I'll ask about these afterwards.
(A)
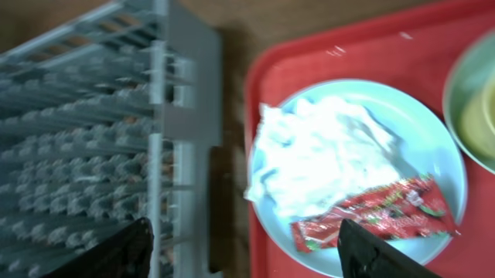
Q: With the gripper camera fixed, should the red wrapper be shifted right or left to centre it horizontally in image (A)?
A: left
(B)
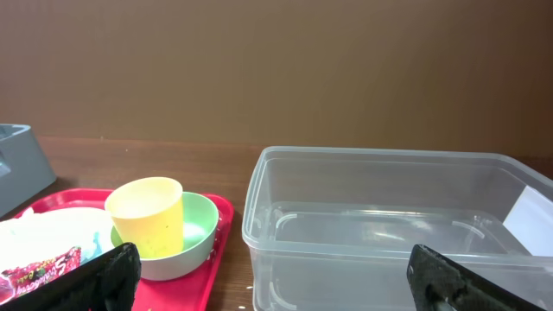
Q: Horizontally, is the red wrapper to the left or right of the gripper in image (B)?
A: left
